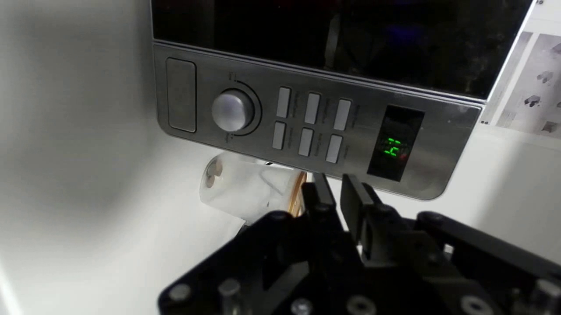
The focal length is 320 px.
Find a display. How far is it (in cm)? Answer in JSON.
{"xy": [402, 120], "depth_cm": 21.1}
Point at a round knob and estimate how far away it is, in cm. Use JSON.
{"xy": [232, 104], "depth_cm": 23.8}
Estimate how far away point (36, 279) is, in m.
0.217
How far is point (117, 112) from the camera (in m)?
0.252
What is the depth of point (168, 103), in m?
0.269
